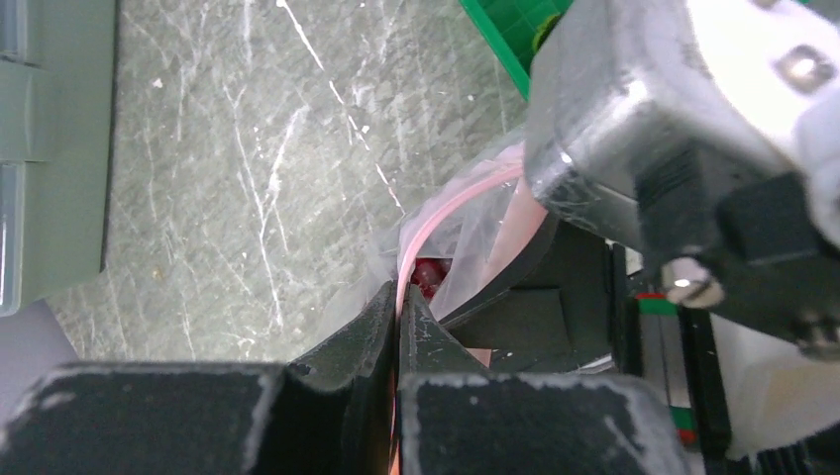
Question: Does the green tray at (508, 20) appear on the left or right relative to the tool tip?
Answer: right

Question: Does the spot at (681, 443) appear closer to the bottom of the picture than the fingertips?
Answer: yes

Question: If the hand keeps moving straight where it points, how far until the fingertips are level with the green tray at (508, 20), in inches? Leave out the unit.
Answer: 13.0

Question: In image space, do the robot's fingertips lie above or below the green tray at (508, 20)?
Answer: below

